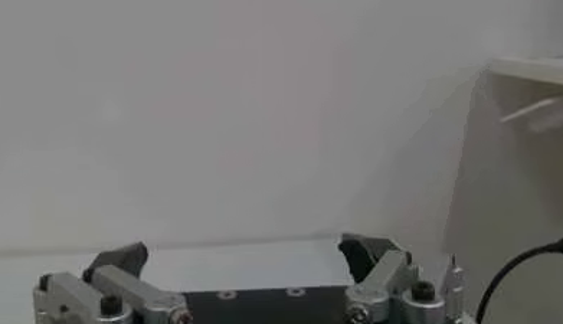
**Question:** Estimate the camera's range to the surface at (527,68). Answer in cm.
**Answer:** It's roughly 53.2 cm from the lens.

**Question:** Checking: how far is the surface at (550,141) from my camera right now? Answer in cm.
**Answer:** Depth: 55.9 cm.

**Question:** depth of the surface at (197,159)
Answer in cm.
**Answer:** I'd estimate 55.5 cm.

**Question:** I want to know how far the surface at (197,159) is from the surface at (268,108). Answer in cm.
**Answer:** Estimated: 10.2 cm.

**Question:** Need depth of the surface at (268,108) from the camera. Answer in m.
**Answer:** The surface at (268,108) sits about 0.556 m away.

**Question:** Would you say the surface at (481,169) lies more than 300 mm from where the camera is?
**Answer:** yes

